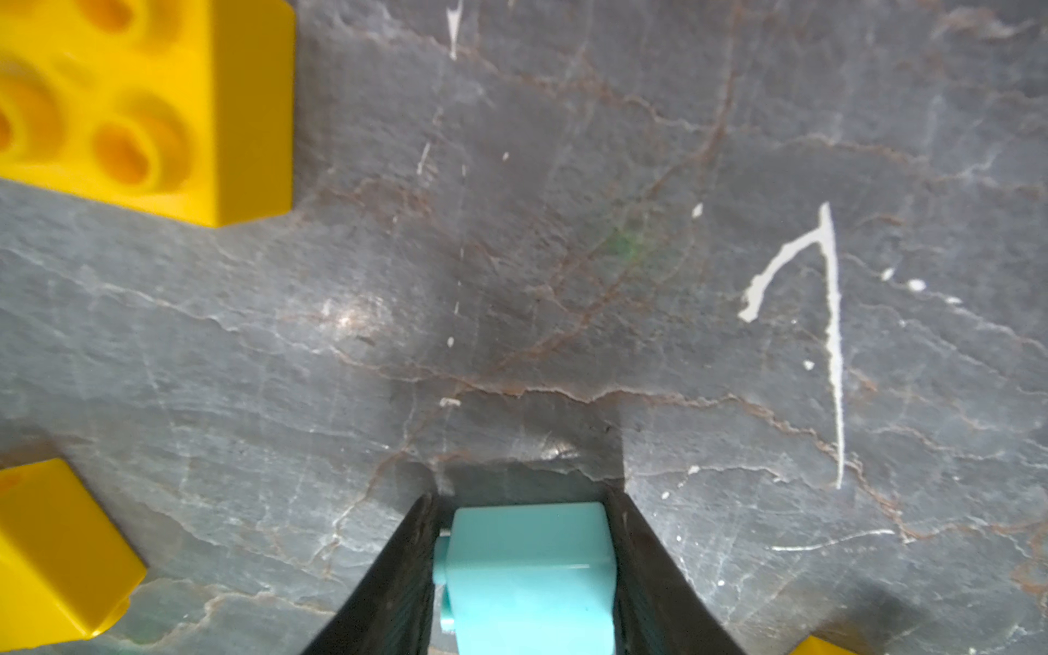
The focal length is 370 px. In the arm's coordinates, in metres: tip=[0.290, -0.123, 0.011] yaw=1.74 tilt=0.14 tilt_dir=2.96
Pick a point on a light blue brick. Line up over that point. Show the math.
Light blue brick: at (527, 573)
Going straight down, the gripper lands at: (523, 520)
Gap right in the image: about 0.000 m
Gap up in the image: about 0.002 m
Image right, in the arm's axes = (cos(yaw), sin(yaw)) = (cos(1.74), sin(1.74)) = (-0.168, 0.986)
Image up, in the arm's axes = (-sin(yaw), cos(yaw)) = (-0.986, -0.168)
Move = gap right * image right + gap up * image up = 0.000 * (-0.168, 0.986) + 0.002 * (-0.986, -0.168) = (-0.002, 0.000) m
Target = tip + move = (0.290, -0.123) + (-0.002, 0.000) = (0.288, -0.123) m
Length of the move = sqrt((-0.002)^2 + 0.000^2) = 0.002 m
Lined up already (within 0.02 m)? 0.002 < 0.02, so yes
